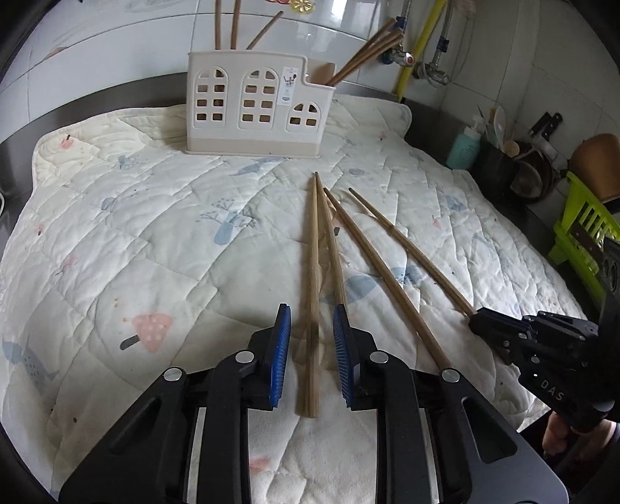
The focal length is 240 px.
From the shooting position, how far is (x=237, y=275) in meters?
0.153

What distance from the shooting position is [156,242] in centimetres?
15.7

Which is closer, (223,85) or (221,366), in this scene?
(221,366)

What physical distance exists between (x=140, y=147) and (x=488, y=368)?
48.6cm

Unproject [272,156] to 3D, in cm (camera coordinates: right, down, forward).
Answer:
(-5.4, -12.6, 29.9)

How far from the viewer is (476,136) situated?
0.421 m

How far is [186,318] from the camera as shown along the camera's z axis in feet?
0.400

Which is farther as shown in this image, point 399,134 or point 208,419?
point 399,134

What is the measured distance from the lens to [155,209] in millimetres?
183

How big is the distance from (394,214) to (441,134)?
1.710ft

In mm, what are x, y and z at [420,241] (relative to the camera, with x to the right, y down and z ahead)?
(108, -10, 223)

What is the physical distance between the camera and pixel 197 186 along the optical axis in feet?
0.724

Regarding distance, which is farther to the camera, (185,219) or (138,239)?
(185,219)

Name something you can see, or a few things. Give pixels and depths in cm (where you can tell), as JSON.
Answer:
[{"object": "green rack", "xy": [585, 225]}, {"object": "teal bottle", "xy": [463, 147], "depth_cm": 44.9}, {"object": "white house-shaped utensil holder", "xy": [256, 105], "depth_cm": 24.9}]

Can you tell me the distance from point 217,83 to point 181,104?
0.110 m

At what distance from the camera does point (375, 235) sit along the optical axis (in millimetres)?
213

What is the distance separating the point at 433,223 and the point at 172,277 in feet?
0.870

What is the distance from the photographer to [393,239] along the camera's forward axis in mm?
214
